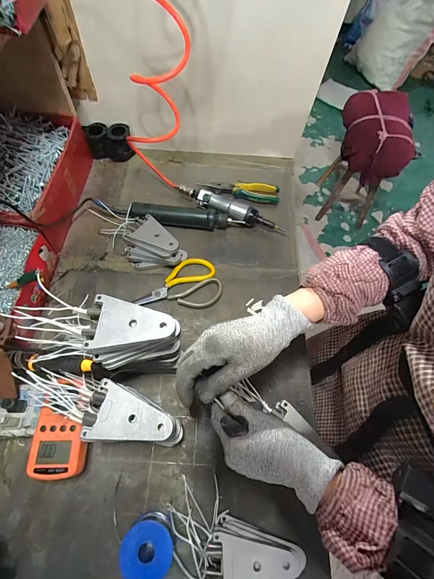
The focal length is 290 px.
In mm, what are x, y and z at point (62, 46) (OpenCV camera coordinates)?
(-290, -451, 546)

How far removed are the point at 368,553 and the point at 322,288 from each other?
244mm

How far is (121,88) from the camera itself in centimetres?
64.3

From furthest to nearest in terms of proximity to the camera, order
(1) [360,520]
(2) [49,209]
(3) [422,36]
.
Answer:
(3) [422,36]
(2) [49,209]
(1) [360,520]

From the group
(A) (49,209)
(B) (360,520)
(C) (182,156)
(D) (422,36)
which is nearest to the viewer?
(B) (360,520)

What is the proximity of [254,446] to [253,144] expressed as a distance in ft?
2.310

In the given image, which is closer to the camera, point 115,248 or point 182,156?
point 115,248

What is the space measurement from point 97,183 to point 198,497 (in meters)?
0.676

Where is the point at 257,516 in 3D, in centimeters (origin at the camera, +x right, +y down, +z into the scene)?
(5.8, 33.1, 41.3)

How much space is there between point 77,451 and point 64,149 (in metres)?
0.577

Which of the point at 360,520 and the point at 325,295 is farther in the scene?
the point at 325,295

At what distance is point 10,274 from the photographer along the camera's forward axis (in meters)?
0.478

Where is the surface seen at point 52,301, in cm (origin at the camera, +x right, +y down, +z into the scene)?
(-31.2, 2.3, 53.9)

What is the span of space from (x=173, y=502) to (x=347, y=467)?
10.40 inches

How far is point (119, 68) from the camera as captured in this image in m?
0.610

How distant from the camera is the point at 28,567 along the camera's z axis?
1.198 feet

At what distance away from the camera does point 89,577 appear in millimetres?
366

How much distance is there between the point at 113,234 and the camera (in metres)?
0.622

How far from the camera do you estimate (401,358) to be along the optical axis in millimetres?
372

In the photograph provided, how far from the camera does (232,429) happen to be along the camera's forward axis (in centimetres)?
31.6

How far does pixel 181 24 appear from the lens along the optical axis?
1.586 feet

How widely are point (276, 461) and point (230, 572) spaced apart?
176mm

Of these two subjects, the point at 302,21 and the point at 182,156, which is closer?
the point at 302,21
